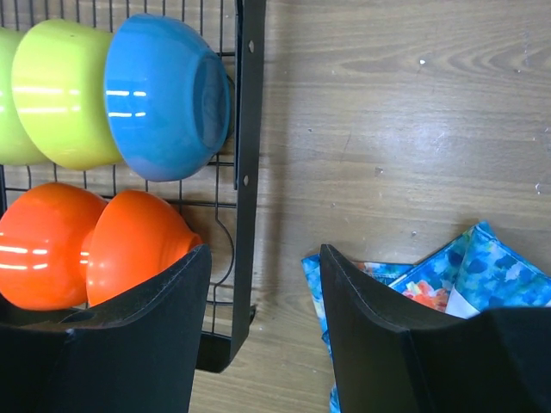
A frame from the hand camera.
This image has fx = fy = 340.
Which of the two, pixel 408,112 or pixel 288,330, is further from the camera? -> pixel 288,330
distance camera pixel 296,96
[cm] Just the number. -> 28.8
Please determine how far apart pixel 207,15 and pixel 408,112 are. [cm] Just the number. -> 19.3
